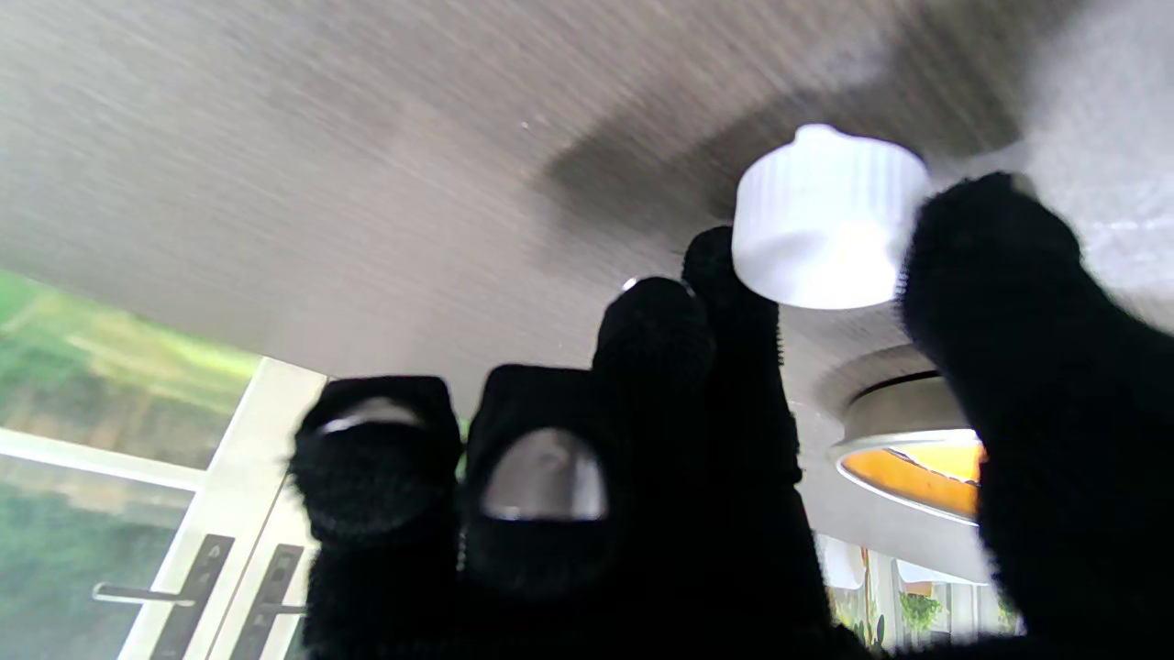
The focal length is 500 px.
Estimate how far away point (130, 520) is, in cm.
29.2
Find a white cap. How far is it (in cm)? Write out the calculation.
Pixel: (833, 191)
Edges: (800, 306), (848, 136)
Size in the image = √((848 - 800)² + (306 - 136)²) = 177 px
Physical size ≈ 2.9 cm
Distance from the camera = focal length × physical size / size in the image = 500 × 2.9 / 177 = 8.2 cm
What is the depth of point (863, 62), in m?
0.07
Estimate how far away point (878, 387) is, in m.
0.16
